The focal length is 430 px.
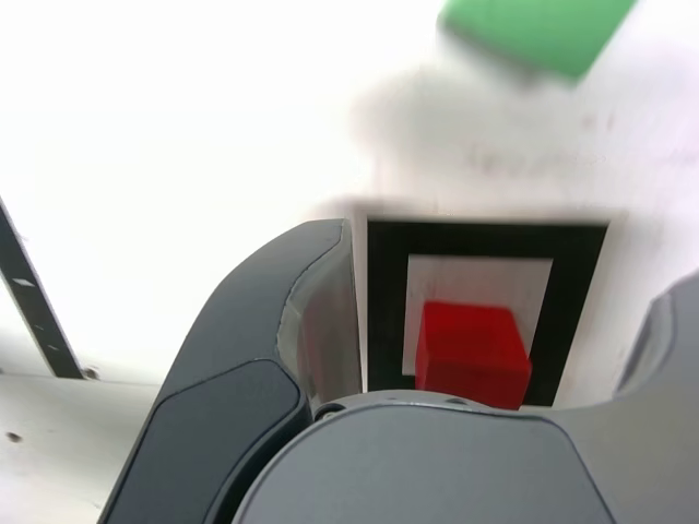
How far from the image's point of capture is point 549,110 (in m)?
0.152

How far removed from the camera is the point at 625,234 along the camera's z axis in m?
0.172

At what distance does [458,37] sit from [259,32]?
0.069 metres

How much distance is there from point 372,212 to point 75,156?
0.426 feet

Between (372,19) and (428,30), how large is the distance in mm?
19

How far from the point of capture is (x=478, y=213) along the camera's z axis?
0.175 meters

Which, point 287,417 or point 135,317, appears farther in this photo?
point 135,317

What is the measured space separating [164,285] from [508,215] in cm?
16.4

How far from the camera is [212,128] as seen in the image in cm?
16.9

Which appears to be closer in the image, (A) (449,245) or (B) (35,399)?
(A) (449,245)

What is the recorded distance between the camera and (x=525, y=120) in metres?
0.155

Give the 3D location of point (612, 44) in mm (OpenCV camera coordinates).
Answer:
(88, -73, 140)

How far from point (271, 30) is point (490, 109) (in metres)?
0.084

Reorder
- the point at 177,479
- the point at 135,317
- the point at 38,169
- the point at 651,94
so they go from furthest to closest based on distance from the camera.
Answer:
the point at 135,317 → the point at 38,169 → the point at 651,94 → the point at 177,479

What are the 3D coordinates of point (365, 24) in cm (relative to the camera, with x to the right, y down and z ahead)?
(0.7, -8.2, 14.5)

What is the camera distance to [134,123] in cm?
17.2

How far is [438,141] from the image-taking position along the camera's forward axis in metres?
0.162

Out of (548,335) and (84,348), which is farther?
(84,348)

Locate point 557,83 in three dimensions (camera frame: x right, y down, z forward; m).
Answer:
(0.074, -0.063, 0.148)

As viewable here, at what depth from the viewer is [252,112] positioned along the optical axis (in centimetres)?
16.4

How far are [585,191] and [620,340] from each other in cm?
8.0

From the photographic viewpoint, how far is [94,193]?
0.190 meters

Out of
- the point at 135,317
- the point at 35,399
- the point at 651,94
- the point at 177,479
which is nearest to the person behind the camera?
the point at 177,479
